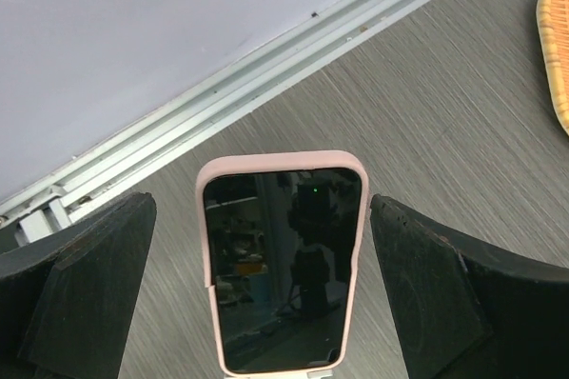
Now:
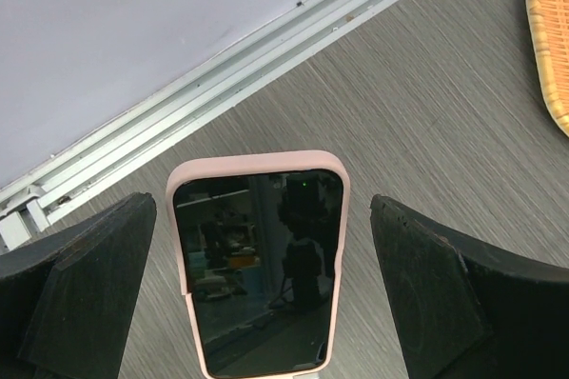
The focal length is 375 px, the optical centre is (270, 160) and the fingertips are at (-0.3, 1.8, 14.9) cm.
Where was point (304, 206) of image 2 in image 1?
[315, 211]
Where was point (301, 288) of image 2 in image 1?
[308, 295]
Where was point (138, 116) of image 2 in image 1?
[157, 120]
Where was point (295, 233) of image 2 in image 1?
[305, 239]
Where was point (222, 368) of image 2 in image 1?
[238, 363]
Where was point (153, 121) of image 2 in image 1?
[172, 125]
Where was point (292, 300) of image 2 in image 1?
[300, 307]
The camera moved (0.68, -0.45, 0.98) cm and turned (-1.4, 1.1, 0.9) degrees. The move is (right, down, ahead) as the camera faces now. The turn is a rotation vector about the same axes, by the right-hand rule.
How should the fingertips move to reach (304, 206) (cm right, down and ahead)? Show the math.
Same point in image 1: (315, 211)
Lens distortion: small
Corrected for the turn = (315, 211) rotated by (1.4, -1.1, -0.9) degrees = (308, 201)
Shift in y = 201 - 206 = -5 px, too small to triangulate
Estimated depth ≈ 15.2 cm
Right of the camera = (x - centre x) * depth / focal length = (304 - 270) * 15.2 / 375 = 1.4 cm
Down from the camera = (y - centre y) * depth / focal length = (206 - 160) * 15.2 / 375 = 1.9 cm
Offset = (right, down, depth) - fingertips = (1.4, 1.9, 15.2) - (-0.3, 1.8, 14.9) = (1.7, 0.1, 0.3) cm
Would the fingertips close on that exact spot? yes
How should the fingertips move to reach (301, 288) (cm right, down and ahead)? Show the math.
Same point in image 1: (308, 295)
Lens distortion: small
Corrected for the turn = (308, 295) rotated by (1.4, -1.1, -0.9) degrees = (302, 284)
Shift in y = 284 - 288 = -4 px, too small to triangulate
Estimated depth ≈ 17.9 cm
Right of the camera = (x - centre x) * depth / focal length = (301 - 270) * 17.9 / 375 = 1.5 cm
Down from the camera = (y - centre y) * depth / focal length = (288 - 160) * 17.9 / 375 = 6.1 cm
Offset = (right, down, depth) - fingertips = (1.5, 6.1, 17.9) - (-0.3, 1.8, 14.9) = (1.8, 4.3, 3.0) cm
Would the fingertips close on that exact spot? no
